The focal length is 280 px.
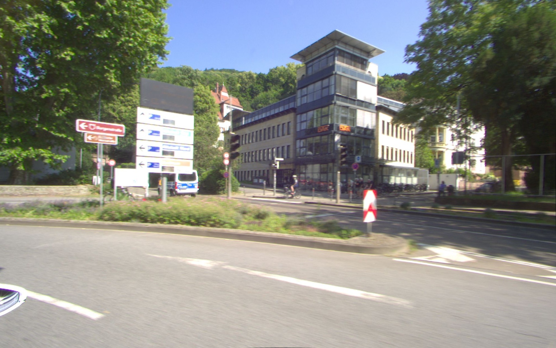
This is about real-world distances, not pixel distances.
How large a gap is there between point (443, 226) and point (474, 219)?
2507 mm

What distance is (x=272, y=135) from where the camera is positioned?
45.4m

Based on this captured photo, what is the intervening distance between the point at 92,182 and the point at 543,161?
36001mm

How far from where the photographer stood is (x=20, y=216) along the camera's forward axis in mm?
9729

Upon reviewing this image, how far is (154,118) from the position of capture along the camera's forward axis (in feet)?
35.9

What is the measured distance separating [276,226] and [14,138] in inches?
1023

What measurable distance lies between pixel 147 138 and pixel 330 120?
97.9 feet

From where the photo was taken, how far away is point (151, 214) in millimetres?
9014

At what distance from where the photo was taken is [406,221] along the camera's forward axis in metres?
11.3

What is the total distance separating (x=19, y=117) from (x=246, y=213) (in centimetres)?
2329

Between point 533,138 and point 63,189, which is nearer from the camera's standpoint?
point 533,138

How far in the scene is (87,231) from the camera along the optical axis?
323 inches

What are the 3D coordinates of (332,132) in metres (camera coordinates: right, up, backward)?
(6.25, 5.20, -33.04)

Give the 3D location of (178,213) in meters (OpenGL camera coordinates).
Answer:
(-3.09, -1.01, -8.83)

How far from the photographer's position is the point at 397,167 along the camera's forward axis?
1549 inches

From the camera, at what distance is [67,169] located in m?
28.4

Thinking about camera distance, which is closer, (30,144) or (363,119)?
(30,144)

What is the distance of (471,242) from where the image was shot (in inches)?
295

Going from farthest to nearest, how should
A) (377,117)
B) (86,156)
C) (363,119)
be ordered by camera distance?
(86,156), (377,117), (363,119)

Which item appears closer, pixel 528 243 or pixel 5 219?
pixel 528 243

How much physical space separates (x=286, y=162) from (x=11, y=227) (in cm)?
3445

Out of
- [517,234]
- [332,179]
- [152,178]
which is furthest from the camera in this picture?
[152,178]

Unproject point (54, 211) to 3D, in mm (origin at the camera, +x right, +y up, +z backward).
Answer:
(-8312, -1144, -10577)
